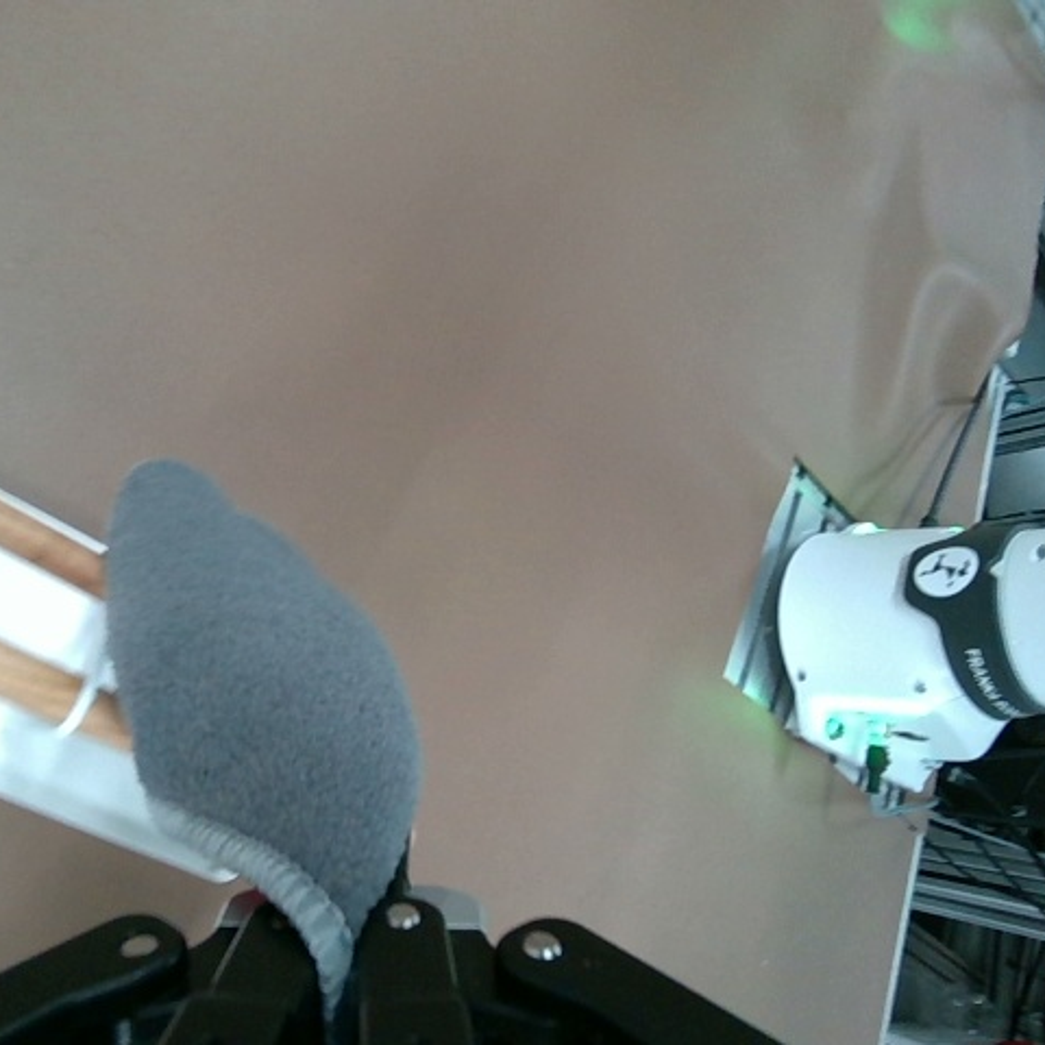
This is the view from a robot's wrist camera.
Operator: What depth would a depth sensor at the camera report for the towel at pixel (262,699) in mm? Answer in JSON.
Robot: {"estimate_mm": 144}
Operator: Is the width of the towel at pixel (262,699) above 20 millimetres? Answer in JSON.
Robot: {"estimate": true}
